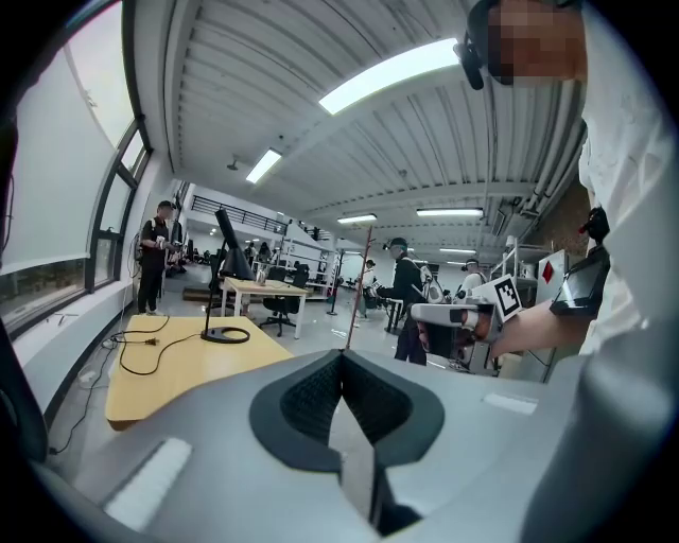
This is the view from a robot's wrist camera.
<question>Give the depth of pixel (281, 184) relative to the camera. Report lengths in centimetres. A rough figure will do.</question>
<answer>Somewhere near 327 cm.</answer>
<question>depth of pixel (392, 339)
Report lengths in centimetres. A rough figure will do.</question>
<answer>Looks like 287 cm.</answer>
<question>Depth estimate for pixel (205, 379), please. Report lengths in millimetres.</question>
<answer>Looks like 327 mm.</answer>
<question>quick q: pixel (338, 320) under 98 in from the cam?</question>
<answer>No</answer>
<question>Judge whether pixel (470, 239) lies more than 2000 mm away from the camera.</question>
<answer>Yes</answer>
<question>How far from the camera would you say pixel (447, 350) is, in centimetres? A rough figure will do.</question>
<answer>23 cm, roughly.</answer>
